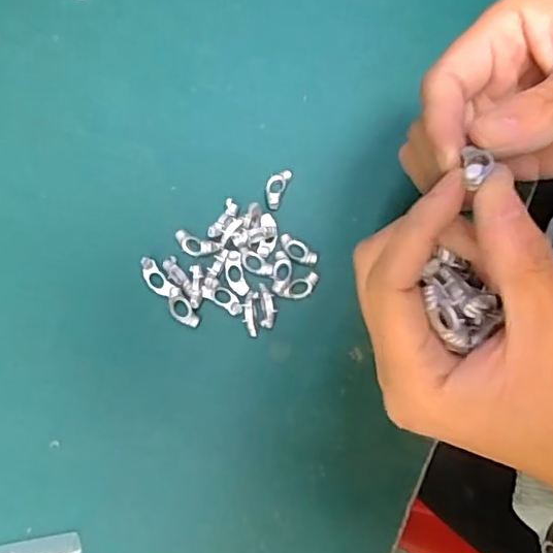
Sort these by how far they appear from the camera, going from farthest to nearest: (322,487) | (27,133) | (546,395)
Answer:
(27,133) > (322,487) > (546,395)

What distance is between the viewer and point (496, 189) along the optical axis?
0.545ft

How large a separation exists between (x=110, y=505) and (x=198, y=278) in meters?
0.108

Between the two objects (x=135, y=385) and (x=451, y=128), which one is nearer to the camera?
(x=451, y=128)

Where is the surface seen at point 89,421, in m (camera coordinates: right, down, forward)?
(-0.086, 0.066, 0.271)

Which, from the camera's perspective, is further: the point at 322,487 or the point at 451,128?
the point at 322,487

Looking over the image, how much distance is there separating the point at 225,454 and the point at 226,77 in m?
0.188

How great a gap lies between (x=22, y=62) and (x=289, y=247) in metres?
0.172

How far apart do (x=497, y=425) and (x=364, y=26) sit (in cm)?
22.6

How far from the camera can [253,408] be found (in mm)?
273

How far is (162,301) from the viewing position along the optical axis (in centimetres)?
27.8

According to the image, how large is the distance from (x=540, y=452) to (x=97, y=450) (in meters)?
0.184

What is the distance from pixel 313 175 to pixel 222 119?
0.183ft

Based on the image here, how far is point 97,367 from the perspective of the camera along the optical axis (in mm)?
274

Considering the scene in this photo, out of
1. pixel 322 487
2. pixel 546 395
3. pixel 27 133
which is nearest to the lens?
pixel 546 395

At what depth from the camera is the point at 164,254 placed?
283mm

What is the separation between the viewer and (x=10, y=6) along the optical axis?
1.022 feet

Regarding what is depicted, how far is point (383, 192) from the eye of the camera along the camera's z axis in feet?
0.958

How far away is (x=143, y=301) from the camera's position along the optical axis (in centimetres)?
27.9

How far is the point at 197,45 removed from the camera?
0.309 meters

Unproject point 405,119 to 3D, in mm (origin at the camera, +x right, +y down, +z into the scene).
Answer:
(65, -80, 298)

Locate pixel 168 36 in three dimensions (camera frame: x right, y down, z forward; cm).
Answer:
(-5.7, -12.7, 31.0)
